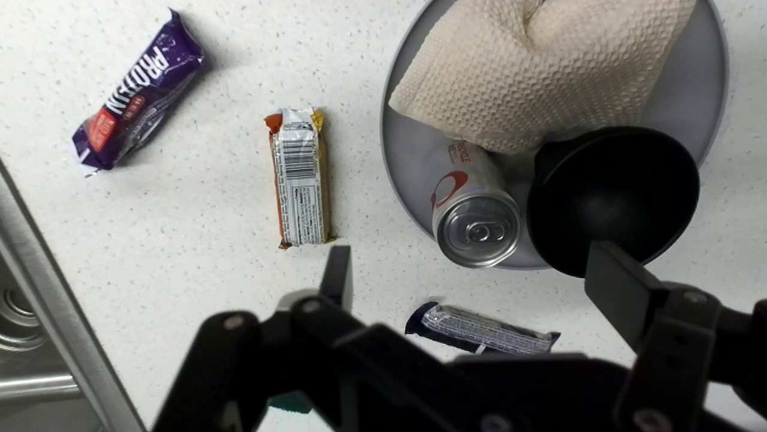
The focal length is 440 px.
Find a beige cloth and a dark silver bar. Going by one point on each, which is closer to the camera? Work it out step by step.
Beige cloth: at (540, 72), depth: about 27.4 cm
Dark silver bar: at (488, 328), depth: about 43.3 cm
Comparison: 27.4 < 43.3
Closer to the camera: beige cloth
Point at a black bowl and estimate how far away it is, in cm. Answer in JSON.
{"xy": [617, 192], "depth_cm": 35.2}
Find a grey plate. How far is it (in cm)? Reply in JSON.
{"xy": [407, 149], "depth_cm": 35.9}
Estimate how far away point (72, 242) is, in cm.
39.9
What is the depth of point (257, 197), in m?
0.381
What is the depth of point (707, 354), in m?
0.089
